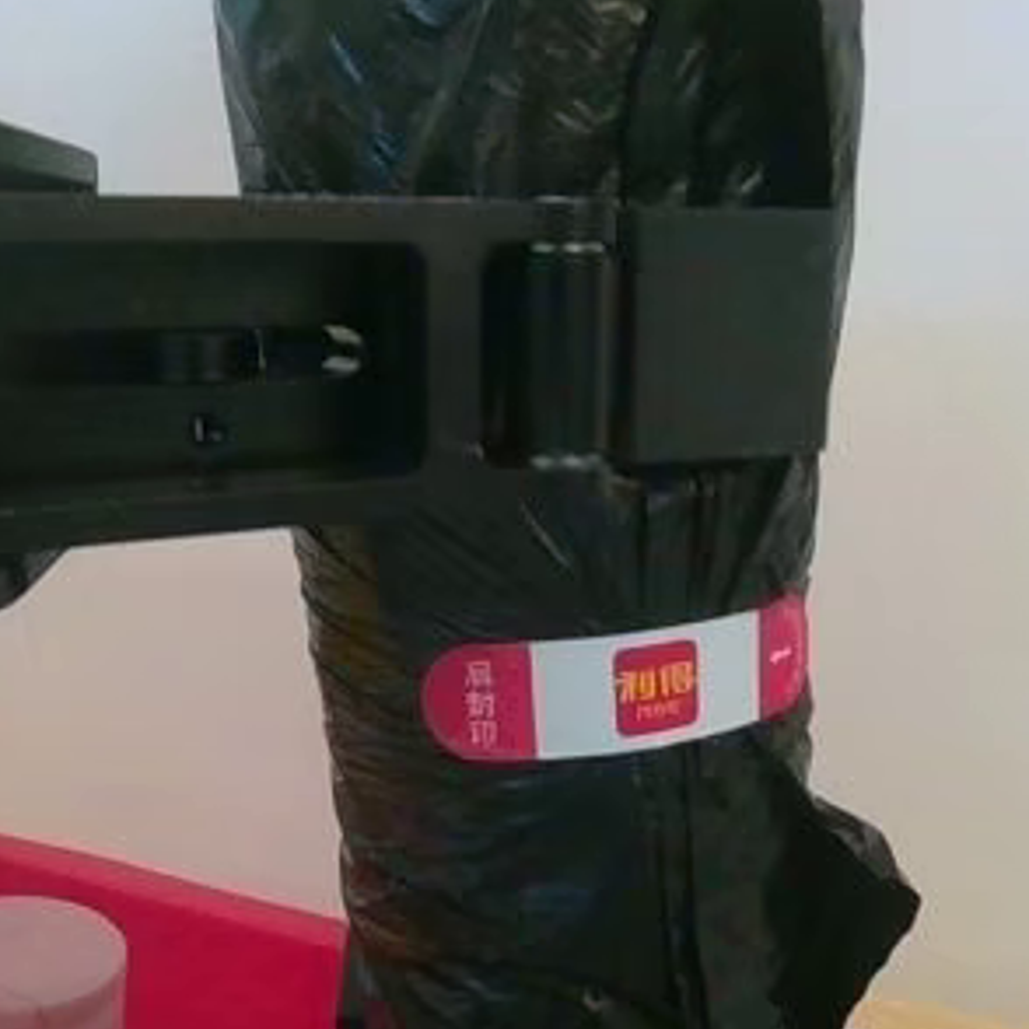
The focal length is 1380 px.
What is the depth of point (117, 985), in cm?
32.3
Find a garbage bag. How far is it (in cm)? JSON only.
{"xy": [614, 953], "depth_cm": 11.9}
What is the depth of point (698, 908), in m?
0.12
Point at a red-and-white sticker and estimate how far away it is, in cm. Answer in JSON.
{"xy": [582, 698], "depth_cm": 10.7}
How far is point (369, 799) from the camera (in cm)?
12.0
